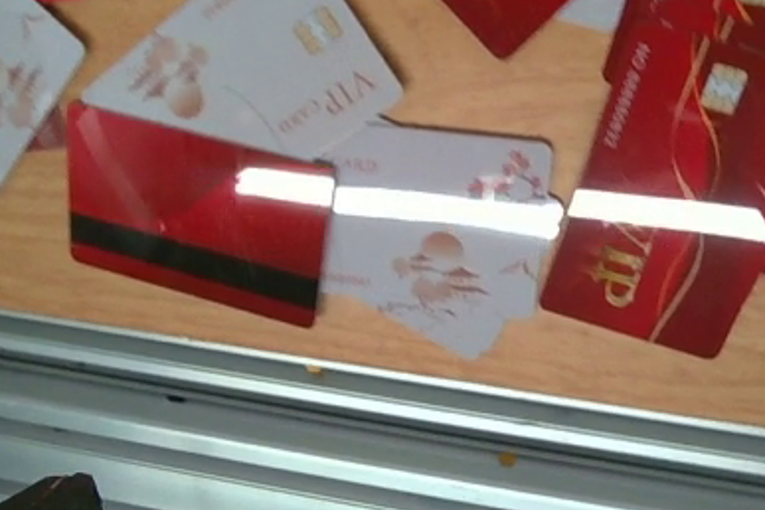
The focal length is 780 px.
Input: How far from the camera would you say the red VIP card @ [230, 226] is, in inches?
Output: approx. 9.3 in
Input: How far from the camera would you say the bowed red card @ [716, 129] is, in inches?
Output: approx. 7.8 in
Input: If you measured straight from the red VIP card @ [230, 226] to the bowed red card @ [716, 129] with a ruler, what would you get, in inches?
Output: approx. 5.6 in
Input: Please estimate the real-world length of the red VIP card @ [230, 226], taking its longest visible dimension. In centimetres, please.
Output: approx. 8.3 cm
